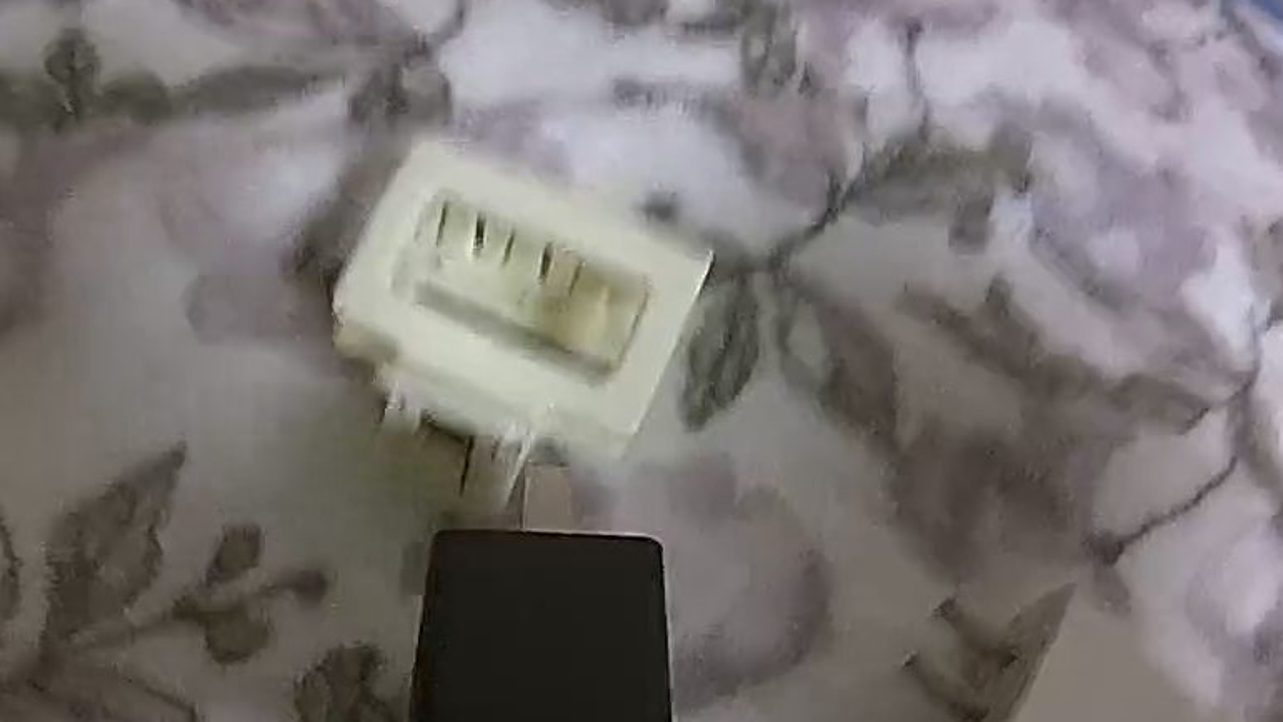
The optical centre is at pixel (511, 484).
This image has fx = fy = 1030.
### Find the white clip in the camera frame (x right, y down, z forward) and report its coordinates in centimetres.
(0.1, -3.1, 15.3)

